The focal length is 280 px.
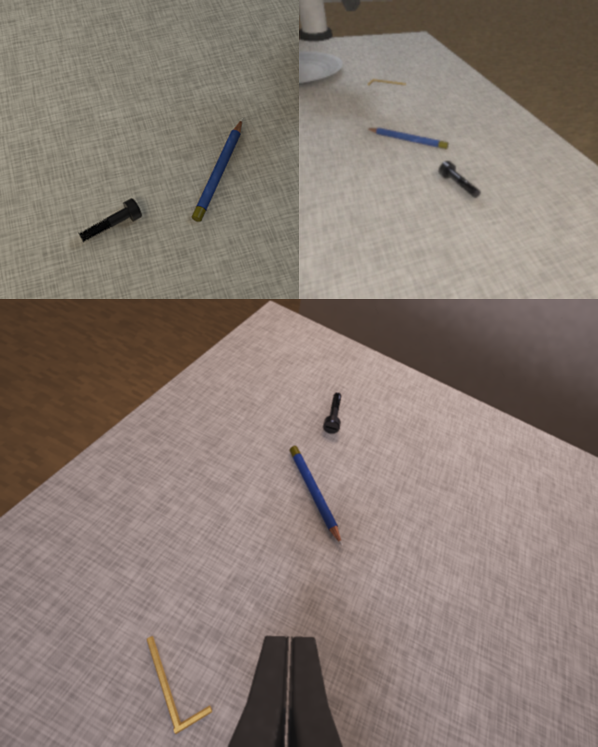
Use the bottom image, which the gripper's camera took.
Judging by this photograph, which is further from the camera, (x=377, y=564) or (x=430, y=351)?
(x=430, y=351)

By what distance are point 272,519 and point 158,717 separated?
0.19 metres

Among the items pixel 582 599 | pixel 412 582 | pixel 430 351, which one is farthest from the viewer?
pixel 430 351

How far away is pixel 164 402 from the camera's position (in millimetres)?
353

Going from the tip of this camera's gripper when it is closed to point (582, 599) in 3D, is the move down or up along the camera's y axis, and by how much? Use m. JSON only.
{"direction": "down", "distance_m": 0.040}

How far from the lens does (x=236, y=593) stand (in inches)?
10.43

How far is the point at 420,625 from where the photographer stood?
0.28 metres

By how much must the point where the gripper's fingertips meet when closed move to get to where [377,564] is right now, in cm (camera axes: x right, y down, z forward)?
(8.8, -0.5, 20.3)

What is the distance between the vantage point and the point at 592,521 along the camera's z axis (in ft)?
1.30

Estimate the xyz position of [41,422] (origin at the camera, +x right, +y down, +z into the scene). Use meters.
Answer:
(-0.928, -0.361, 1.015)

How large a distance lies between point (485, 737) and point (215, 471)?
1.197 ft

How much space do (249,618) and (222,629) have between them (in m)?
0.03

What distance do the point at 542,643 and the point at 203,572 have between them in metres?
0.36

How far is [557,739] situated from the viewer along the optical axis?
25.8cm

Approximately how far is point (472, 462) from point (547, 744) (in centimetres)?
32.6

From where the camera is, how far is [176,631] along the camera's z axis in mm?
242

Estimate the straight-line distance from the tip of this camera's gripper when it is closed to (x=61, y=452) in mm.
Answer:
1233

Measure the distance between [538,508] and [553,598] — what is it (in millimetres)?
129

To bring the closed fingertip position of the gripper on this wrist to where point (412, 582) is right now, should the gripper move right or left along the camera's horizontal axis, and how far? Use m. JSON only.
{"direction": "right", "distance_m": 0.126}

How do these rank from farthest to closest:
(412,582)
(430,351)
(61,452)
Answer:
1. (61,452)
2. (430,351)
3. (412,582)

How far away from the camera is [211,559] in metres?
0.28

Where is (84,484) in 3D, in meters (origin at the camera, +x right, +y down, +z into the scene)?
(-0.217, -0.039, 0.286)

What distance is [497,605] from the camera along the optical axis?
1.015ft

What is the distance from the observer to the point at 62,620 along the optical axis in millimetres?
230

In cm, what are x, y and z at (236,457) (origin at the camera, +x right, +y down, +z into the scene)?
(-7.4, -7.8, 33.5)

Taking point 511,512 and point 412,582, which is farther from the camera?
point 511,512

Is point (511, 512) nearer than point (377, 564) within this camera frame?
No
